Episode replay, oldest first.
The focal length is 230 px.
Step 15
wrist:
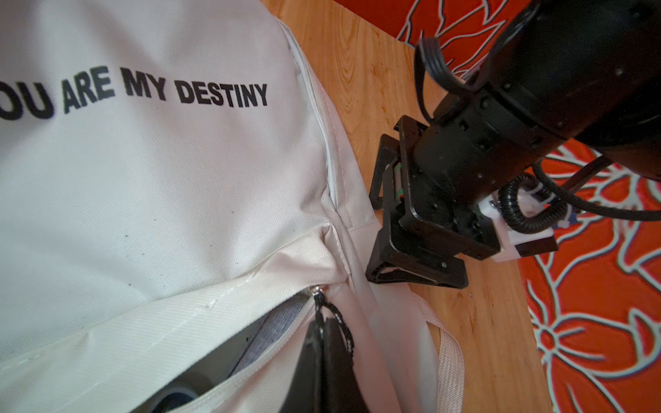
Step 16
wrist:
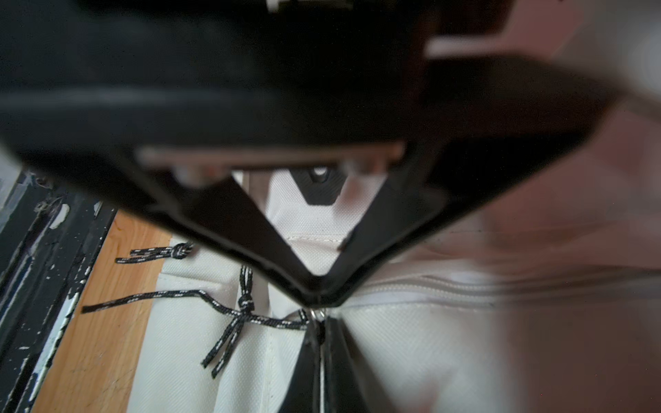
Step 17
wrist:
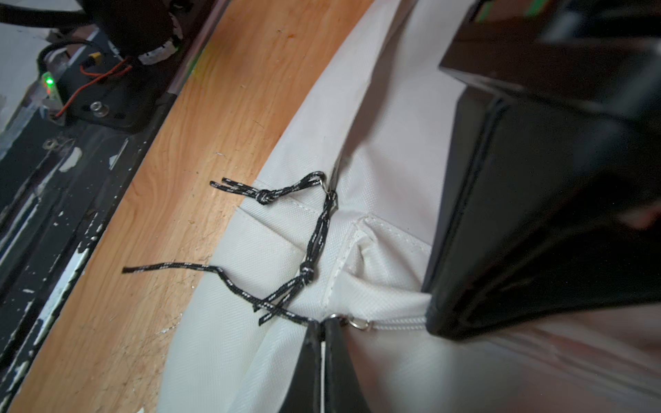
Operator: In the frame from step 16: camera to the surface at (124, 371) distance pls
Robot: That's 155 millimeters.
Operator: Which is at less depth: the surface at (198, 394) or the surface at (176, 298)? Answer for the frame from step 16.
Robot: The surface at (198, 394) is the nearer one.
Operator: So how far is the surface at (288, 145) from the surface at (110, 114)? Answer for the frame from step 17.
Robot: It comes to 189 millimeters.
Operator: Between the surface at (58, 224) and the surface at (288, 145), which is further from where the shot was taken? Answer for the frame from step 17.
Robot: I'd go with the surface at (58, 224).
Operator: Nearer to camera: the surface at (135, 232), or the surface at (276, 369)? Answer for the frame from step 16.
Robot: Closer: the surface at (276, 369)
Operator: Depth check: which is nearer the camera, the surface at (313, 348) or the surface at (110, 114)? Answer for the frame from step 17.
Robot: The surface at (313, 348) sits closer.
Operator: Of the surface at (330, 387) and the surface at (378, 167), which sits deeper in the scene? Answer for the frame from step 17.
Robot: the surface at (378, 167)
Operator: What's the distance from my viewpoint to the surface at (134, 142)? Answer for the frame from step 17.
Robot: Somewhere near 217 millimeters.
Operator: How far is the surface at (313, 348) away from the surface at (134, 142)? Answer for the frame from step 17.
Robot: Around 243 millimeters.
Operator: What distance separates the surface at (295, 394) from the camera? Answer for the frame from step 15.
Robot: That's 60 millimeters.
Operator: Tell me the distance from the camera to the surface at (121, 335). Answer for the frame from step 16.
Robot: About 165 millimeters.
